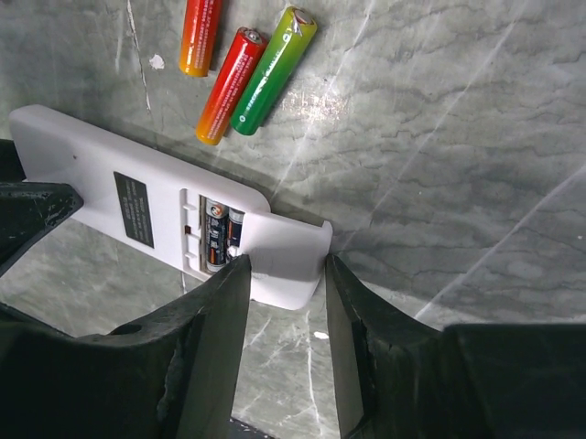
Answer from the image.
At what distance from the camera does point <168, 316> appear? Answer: I'd say 0.083 metres.
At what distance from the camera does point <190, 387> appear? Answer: I'd say 0.071 metres.
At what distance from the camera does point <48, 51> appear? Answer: I'd say 0.157 metres.
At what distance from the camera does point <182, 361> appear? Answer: I'd say 0.066 metres.
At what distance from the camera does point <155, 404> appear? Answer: I'd say 0.059 metres.
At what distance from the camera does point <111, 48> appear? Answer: I'd say 0.142 metres.
